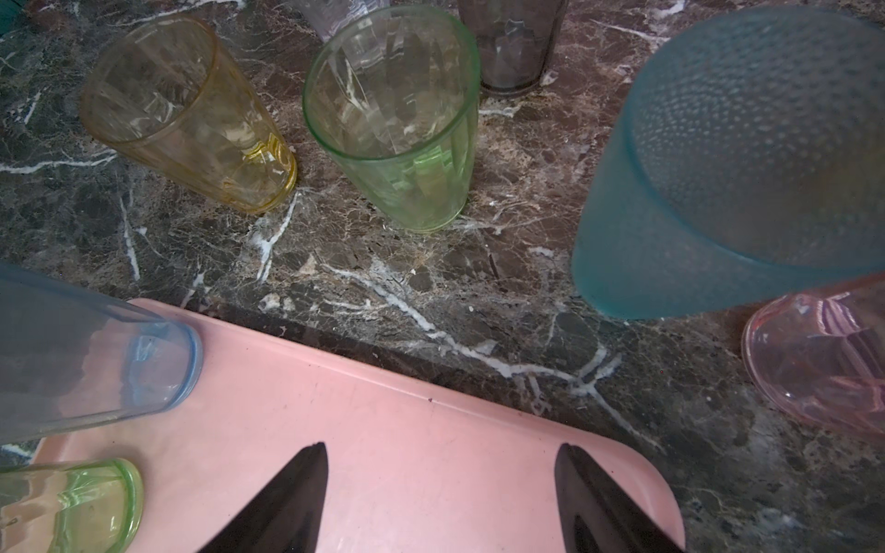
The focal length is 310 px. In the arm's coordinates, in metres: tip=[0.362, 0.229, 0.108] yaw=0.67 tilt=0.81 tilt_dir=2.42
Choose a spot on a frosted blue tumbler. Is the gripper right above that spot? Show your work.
Frosted blue tumbler: at (97, 361)
Going straight down, the gripper lands at: (463, 434)
Offset right in the image ≈ -0.177 m
Offset up in the image ≈ 0.036 m
Image right, in the arm's axes = (cos(yaw), sin(yaw)) = (cos(0.67), sin(0.67)) = (0.784, 0.621)
Image up, in the arm's axes = (-sin(yaw), cos(yaw)) = (-0.621, 0.784)
Move = offset right × image right + offset up × image up = -0.177 × (0.784, 0.621) + 0.036 × (-0.621, 0.784) = (-0.161, -0.082) m
Target = tip + move = (0.362, 0.229) + (-0.161, -0.082) = (0.201, 0.147) m
Length of the move = √((-0.161)² + (-0.082)²) = 0.181 m
Lined up (within 0.02 m)? 0.181 ≥ 0.02, so no
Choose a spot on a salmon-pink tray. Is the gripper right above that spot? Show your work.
Salmon-pink tray: at (440, 461)
Going straight down, the gripper lands at: (463, 434)
Offset right in the image ≈ -0.013 m
Offset up in the image ≈ -0.014 m
Image right, in the arm's axes = (cos(yaw), sin(yaw)) = (cos(0.67), sin(0.67)) = (0.784, 0.621)
Image up, in the arm's axes = (-sin(yaw), cos(yaw)) = (-0.621, 0.784)
Move = offset right × image right + offset up × image up = -0.013 × (0.784, 0.621) + (-0.014) × (-0.621, 0.784) = (-0.001, -0.019) m
Target = tip + move = (0.362, 0.229) + (-0.001, -0.019) = (0.361, 0.210) m
Length of the move = √((-0.001)² + (-0.019)²) = 0.019 m
Lined up (within 0.02 m)? 0.019 < 0.02, so yes
